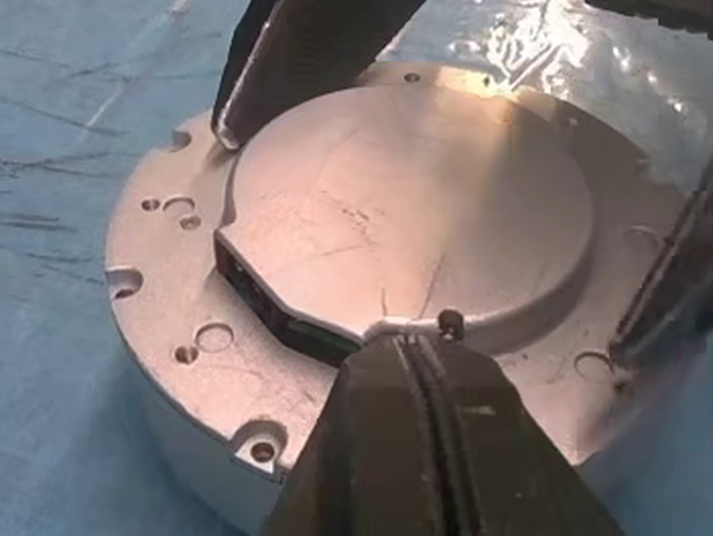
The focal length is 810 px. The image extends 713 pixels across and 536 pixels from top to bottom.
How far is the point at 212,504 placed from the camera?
0.376 ft

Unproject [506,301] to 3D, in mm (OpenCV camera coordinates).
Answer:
(19, 4, 104)

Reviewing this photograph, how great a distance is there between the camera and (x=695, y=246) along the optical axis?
0.098m

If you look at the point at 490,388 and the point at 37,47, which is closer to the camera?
the point at 490,388

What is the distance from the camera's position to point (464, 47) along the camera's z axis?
21.5 centimetres

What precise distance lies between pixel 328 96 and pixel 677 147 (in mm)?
98

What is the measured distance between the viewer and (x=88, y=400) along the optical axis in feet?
0.432

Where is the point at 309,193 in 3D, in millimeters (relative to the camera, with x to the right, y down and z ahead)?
(-7, -11, 116)

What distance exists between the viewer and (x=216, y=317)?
109 mm

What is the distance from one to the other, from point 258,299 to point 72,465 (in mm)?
44

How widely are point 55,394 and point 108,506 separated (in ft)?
0.079

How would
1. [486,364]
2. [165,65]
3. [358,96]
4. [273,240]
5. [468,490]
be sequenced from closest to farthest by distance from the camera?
[468,490]
[486,364]
[273,240]
[358,96]
[165,65]

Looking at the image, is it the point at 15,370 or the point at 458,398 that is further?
the point at 15,370

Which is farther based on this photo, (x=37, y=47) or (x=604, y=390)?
(x=37, y=47)

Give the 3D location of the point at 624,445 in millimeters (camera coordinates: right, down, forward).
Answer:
(34, 22, 101)

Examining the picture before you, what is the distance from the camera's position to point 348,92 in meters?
0.134

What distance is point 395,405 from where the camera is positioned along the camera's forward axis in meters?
0.080

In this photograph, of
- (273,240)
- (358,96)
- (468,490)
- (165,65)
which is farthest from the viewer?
(165,65)

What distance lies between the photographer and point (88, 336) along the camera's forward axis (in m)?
0.141

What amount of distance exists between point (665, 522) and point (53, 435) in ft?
0.317

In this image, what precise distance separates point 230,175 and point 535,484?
2.79 inches

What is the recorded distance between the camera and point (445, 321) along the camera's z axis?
3.98 inches

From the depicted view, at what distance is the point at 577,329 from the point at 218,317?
4.8cm
